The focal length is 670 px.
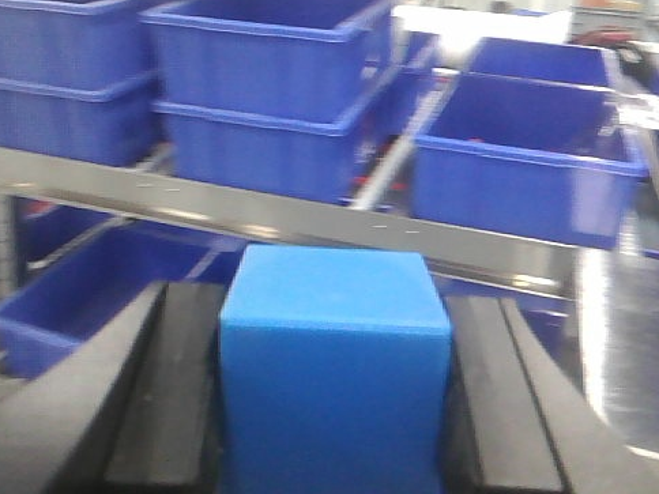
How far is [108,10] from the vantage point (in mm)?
1147

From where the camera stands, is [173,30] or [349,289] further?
[173,30]

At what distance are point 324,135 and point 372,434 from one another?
998mm

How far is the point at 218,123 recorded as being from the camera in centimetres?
114.0

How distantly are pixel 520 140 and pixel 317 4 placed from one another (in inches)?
21.78

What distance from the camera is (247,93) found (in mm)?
1128

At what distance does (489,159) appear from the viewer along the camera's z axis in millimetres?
1101

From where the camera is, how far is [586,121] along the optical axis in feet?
4.766

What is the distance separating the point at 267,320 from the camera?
9.7cm

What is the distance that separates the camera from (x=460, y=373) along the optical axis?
0.096 meters

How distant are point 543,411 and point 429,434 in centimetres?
2.1

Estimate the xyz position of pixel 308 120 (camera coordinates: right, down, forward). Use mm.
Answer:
(-35, -209, 1094)

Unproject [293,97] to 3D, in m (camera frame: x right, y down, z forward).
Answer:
(-0.059, -0.246, 1.088)

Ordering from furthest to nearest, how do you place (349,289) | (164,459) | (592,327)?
(592,327) > (349,289) > (164,459)

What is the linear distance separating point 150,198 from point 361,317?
117.0 cm

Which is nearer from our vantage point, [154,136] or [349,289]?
[349,289]

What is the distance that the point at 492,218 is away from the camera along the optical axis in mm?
1085

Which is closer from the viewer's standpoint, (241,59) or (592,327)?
(592,327)

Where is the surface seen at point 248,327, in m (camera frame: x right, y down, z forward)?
(-0.012, 0.011, 0.097)

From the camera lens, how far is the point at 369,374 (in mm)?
100

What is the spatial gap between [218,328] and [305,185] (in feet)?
3.438

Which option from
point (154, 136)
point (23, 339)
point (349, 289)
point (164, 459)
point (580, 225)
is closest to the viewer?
point (164, 459)

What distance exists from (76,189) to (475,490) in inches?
52.58
